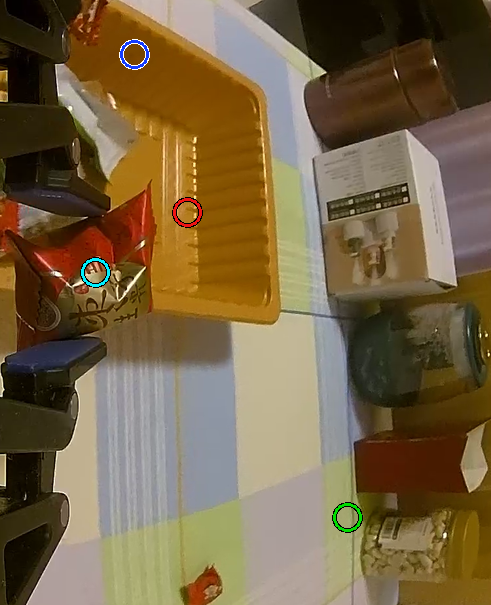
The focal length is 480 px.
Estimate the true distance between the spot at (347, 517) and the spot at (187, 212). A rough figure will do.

approx. 41 cm

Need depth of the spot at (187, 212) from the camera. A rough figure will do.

approx. 42 cm

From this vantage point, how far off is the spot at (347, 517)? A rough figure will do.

approx. 56 cm

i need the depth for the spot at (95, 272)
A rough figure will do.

approx. 13 cm

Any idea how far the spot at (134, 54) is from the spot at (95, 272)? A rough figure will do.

approx. 27 cm

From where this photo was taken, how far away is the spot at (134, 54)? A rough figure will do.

approx. 33 cm

